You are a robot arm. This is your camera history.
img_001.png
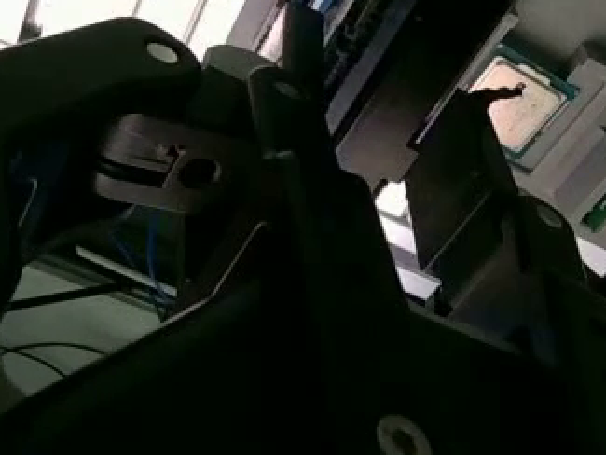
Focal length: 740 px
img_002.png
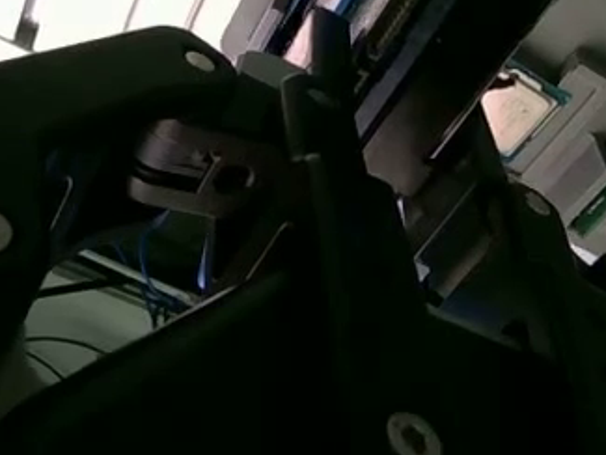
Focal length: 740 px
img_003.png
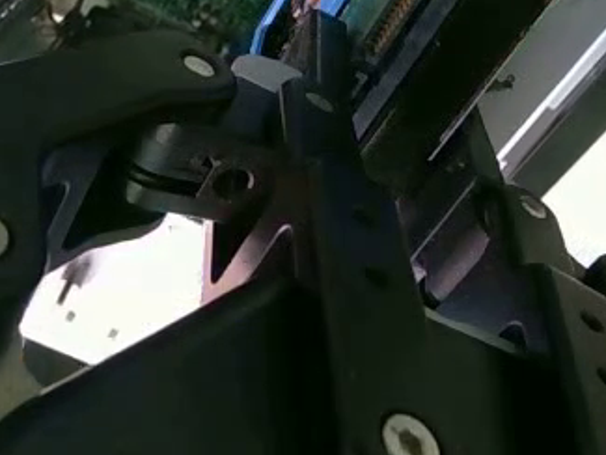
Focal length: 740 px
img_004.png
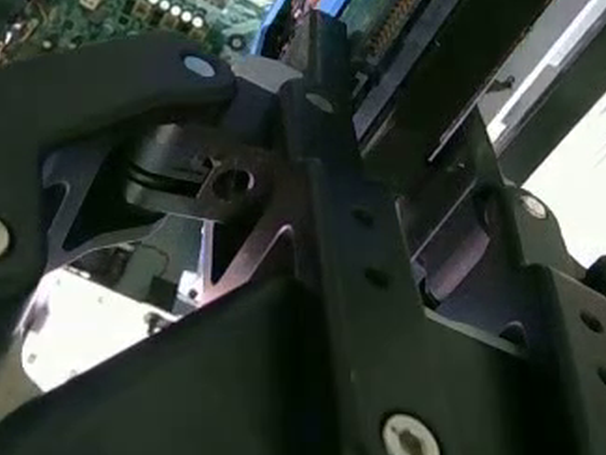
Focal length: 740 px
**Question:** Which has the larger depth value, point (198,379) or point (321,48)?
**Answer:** Ranking point (198,379) and point (321,48) by depth, the farther comes out as point (321,48).

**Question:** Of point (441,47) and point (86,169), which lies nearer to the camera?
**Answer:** Between point (441,47) and point (86,169), the one more in the foreground is point (86,169).

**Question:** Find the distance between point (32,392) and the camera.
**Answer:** From the lens, point (32,392) is about 0.073 m away.

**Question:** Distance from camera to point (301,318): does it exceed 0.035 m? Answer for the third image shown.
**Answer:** yes

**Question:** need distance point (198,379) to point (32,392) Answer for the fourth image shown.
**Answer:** Measured point to point, point (198,379) and point (32,392) are 0.016 m apart.

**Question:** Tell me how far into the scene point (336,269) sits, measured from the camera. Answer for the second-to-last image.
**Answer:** Relative to the camera, point (336,269) sits at a depth of 0.082 m.

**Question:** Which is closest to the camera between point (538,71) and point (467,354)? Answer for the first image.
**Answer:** Comparing point (538,71) and point (467,354), the smaller distance from the camera belongs to point (467,354).

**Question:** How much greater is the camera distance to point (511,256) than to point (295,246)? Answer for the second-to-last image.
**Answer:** Point (511,256) sits deeper in the scene than point (295,246), by 0.021 m.

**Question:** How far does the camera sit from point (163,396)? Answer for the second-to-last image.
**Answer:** The distance from the camera to point (163,396) is 0.068 m.

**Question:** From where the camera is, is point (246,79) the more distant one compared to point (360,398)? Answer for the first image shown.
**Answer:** yes

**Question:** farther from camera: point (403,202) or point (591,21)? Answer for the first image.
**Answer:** Of point (403,202) and point (591,21), the more remote from the camera is point (403,202).

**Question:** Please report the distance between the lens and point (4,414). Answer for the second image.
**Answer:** From where the picture was taken, point (4,414) is about 0.069 m away.

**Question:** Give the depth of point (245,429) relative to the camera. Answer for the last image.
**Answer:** From where the picture was taken, point (245,429) is about 0.069 m away.

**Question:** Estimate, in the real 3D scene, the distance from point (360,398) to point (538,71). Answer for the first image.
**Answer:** Measured point to point, point (360,398) and point (538,71) are 0.221 m apart.

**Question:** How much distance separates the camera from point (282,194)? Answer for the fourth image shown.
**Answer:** The estimated depth of point (282,194) from the camera is 0.100 m.

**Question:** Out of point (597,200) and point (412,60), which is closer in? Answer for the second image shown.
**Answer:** Depth-wise, of point (597,200) and point (412,60), the nearer is point (412,60).

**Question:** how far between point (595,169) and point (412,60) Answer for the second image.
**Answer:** The straight-line distance between point (595,169) and point (412,60) is 0.175 m.

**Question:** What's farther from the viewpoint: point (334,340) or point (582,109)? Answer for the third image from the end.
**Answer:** Between point (334,340) and point (582,109), the greater distance from the camera belongs to point (582,109).

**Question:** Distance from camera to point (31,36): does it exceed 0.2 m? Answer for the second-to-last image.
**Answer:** yes

